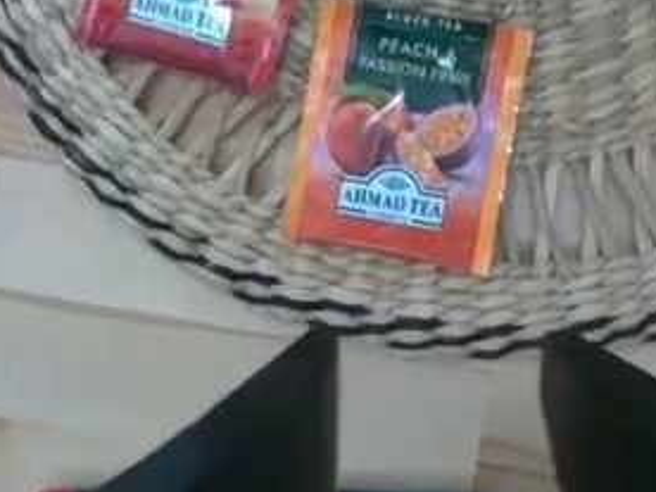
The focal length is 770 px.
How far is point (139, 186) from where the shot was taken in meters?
0.25

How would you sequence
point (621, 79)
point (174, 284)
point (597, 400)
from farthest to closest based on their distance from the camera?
point (174, 284) → point (621, 79) → point (597, 400)

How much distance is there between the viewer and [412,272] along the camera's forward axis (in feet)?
0.80

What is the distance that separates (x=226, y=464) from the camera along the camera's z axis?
0.222 feet

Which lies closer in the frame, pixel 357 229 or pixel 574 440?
pixel 574 440

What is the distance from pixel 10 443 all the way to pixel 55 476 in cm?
1.9

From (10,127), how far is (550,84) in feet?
0.58

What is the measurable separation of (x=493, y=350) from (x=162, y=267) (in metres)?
0.11

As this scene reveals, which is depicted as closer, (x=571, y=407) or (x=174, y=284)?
(x=571, y=407)

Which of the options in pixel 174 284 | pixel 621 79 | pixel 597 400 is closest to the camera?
pixel 597 400

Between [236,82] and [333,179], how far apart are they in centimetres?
4.3

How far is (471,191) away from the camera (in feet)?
0.76

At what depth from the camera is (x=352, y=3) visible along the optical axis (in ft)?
0.77

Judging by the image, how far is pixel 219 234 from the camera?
0.25 metres

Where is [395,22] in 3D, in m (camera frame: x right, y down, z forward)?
(0.021, -0.068, 0.233)

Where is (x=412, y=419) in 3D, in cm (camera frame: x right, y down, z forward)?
(2.7, 5.6, 24.9)

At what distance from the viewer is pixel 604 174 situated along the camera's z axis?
0.771ft

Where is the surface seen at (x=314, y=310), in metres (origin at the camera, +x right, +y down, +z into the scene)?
(-0.004, 0.020, 0.247)

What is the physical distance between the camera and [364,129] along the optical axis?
0.23 m

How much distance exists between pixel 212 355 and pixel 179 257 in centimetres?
3.4

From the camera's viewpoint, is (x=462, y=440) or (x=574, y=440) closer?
(x=574, y=440)

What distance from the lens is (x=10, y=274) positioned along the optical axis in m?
0.26

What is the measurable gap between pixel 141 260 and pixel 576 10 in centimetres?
15.9
